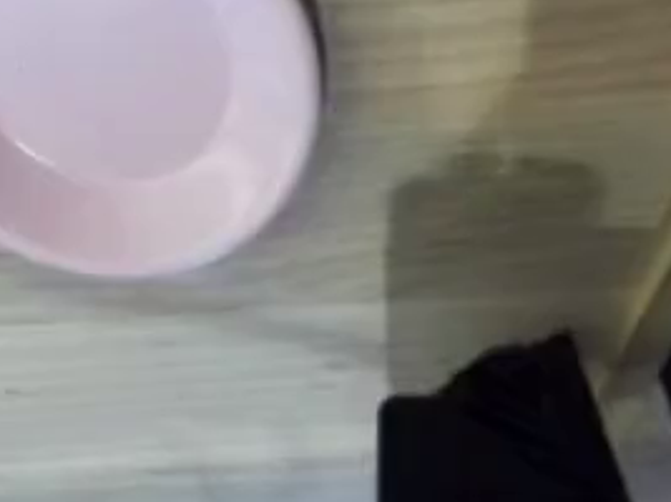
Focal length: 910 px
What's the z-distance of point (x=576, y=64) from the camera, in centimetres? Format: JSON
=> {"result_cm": 16.8}
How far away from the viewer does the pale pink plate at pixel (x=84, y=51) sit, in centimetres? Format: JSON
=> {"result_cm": 16.9}
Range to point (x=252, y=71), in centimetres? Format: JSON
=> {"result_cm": 16.5}
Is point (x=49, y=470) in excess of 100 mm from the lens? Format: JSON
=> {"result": true}
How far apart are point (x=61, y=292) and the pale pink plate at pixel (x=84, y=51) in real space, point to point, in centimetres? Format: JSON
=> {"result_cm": 5.7}
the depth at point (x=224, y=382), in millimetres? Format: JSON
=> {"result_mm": 214}
